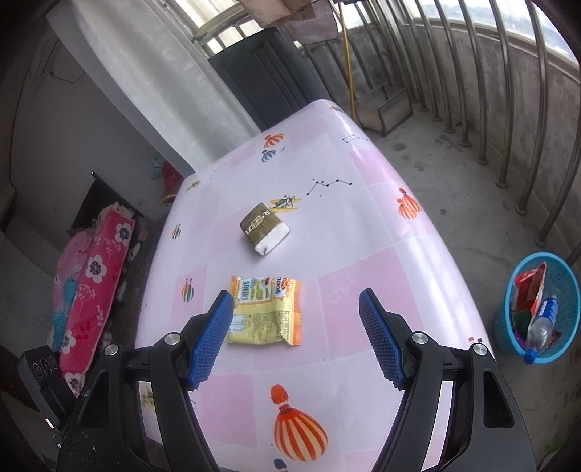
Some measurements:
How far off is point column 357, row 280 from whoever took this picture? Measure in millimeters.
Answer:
~222mm
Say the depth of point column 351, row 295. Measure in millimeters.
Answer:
~216mm
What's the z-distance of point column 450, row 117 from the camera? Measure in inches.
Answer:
~30.7in
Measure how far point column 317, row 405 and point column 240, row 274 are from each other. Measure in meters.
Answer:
~0.206m
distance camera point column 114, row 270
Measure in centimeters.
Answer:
~151.6cm
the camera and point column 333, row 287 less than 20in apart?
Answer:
yep
